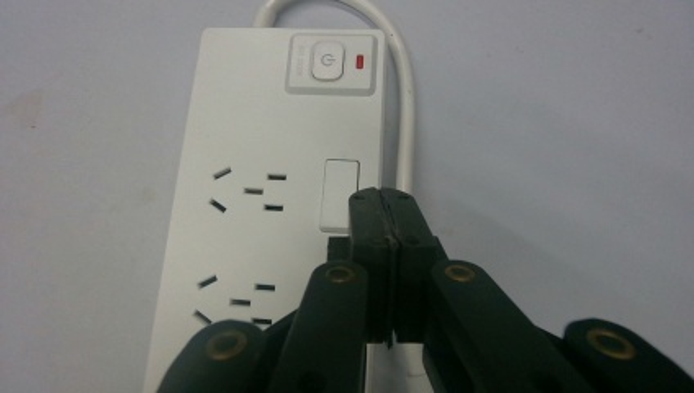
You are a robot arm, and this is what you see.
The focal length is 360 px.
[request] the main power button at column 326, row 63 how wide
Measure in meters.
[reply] roughly 0.013 m
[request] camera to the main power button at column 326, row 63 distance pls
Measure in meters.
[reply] About 0.151 m.
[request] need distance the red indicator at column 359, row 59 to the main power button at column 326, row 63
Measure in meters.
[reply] Best guess: 0.014 m.
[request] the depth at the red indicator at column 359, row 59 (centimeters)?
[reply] It's about 15.1 cm away.
